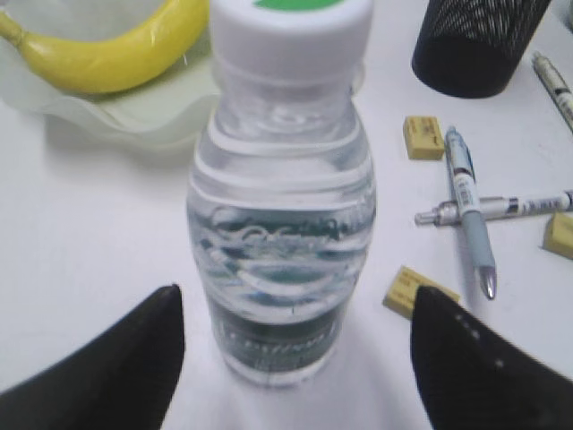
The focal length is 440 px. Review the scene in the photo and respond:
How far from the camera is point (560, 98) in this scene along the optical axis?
32.9 centimetres

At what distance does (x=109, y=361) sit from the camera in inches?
3.17

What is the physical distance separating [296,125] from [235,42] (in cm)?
2.3

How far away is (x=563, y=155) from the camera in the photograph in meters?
0.301

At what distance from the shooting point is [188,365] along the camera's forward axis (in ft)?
0.678

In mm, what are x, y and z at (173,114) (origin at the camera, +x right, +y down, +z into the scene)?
(-82, -61, 317)

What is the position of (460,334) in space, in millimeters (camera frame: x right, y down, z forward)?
(35, 28, 90)

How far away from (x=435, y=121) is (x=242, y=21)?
25.1 centimetres

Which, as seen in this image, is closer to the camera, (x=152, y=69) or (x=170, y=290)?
(x=170, y=290)

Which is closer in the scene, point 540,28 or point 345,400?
point 345,400

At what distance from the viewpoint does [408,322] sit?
0.732 ft

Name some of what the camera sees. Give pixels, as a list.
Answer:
- upright clear plastic water bottle (282, 233)

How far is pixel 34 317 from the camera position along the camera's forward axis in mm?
219

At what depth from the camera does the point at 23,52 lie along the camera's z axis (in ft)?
0.922

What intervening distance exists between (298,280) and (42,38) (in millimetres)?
265

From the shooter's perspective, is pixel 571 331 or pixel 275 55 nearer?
pixel 275 55

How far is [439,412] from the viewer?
101mm

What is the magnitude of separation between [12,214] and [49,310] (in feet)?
0.234
